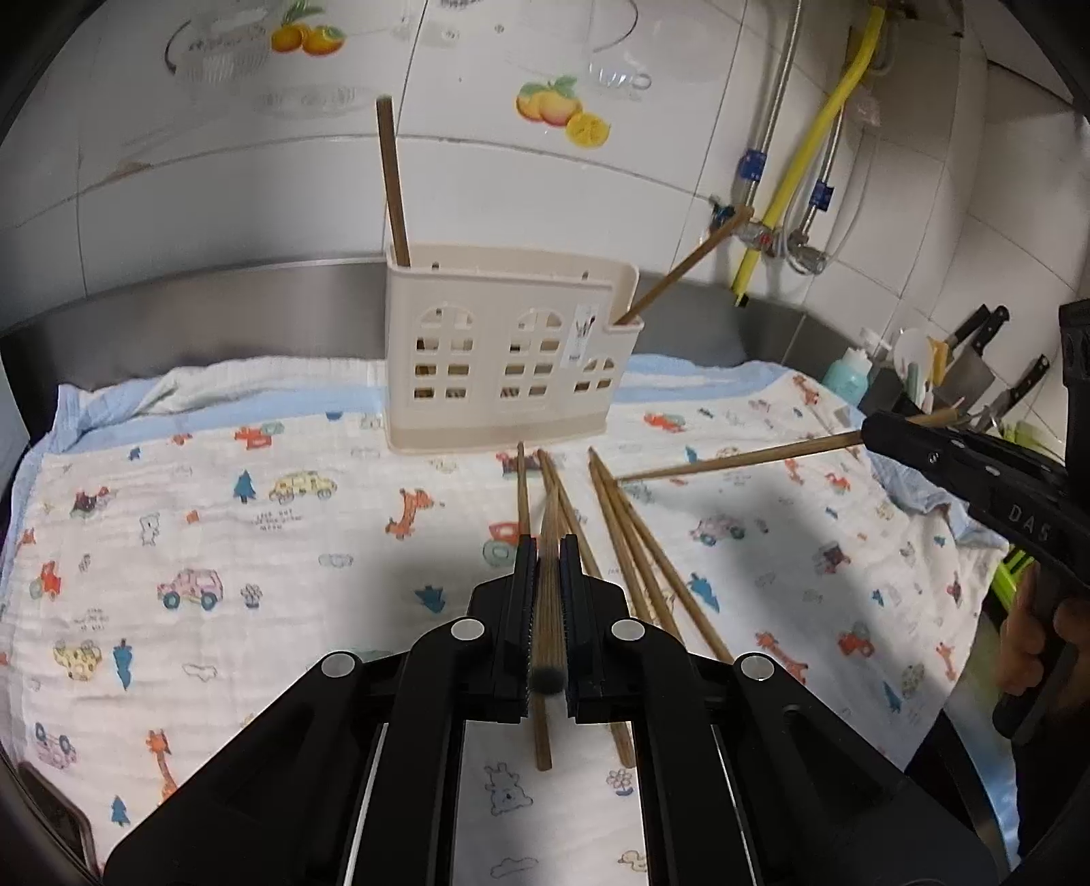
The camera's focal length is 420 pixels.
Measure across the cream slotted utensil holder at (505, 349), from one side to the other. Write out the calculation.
Actual size ≈ 15.2 cm
Edge pixels: (514, 249), (514, 443)
Size in the image = 443 - 249 = 194 px
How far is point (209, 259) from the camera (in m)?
0.255
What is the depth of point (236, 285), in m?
0.264
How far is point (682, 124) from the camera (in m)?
0.343
